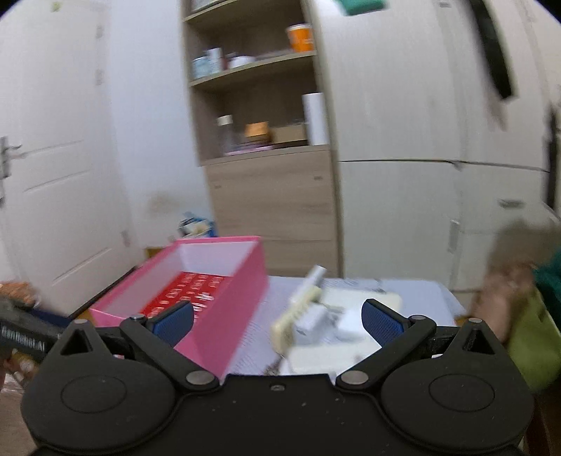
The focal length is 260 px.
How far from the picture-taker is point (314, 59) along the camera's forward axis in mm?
647

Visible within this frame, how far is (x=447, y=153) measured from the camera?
581 mm

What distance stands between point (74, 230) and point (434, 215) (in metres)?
1.62

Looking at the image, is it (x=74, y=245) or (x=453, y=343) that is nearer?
(x=453, y=343)

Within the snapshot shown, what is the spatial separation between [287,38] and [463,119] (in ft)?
2.42

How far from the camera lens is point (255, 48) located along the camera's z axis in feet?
2.84

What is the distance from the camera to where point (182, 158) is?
128.8 centimetres

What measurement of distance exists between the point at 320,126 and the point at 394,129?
0.25 meters

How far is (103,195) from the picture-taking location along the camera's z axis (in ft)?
4.24

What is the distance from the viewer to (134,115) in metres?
1.24

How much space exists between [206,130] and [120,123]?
0.87 meters

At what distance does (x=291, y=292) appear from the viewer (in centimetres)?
50.2

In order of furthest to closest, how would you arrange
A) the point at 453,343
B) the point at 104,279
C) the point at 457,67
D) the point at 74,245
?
the point at 104,279 → the point at 74,245 → the point at 457,67 → the point at 453,343

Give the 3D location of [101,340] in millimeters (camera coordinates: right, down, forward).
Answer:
(-56, 31, 66)

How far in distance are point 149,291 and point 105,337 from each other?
42.1cm

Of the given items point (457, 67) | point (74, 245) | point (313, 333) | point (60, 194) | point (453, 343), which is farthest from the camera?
point (74, 245)

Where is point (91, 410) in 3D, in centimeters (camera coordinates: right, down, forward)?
(-4.0, 3.6, 3.7)

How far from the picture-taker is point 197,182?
51.75 inches

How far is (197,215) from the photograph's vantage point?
4.556ft

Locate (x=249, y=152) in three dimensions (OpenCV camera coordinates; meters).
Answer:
(-0.089, -0.299, 0.810)

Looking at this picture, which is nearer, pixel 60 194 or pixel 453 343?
pixel 453 343

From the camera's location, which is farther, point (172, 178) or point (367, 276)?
point (172, 178)

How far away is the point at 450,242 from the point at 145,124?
157.1 centimetres
